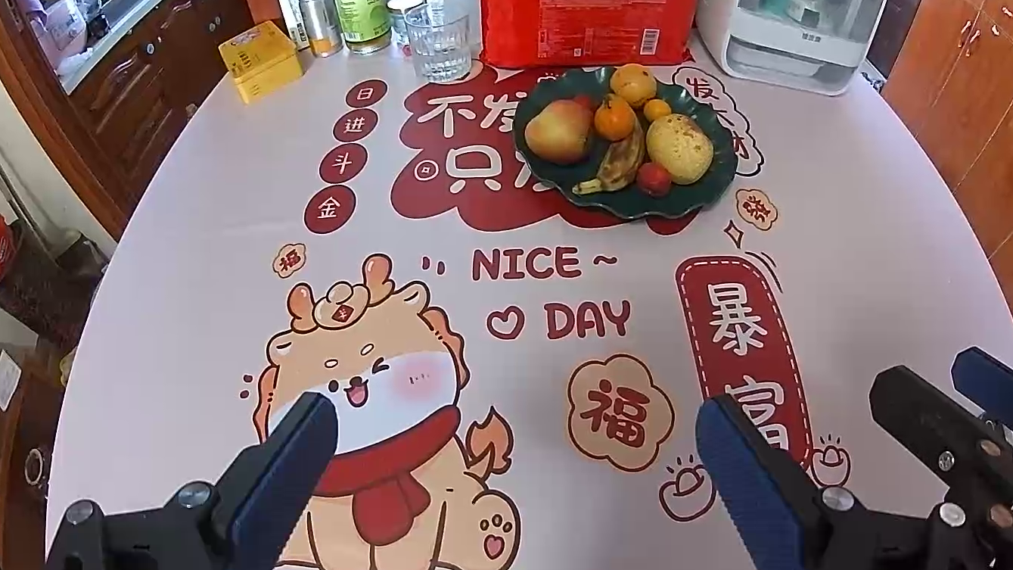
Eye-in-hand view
Operator: From the gripper camera's point of view, where exactly is the apple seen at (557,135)? Please answer with x, y, z in cm using the axes x right, y down, z forward.
Robot: 4.3, -12.4, 41.3
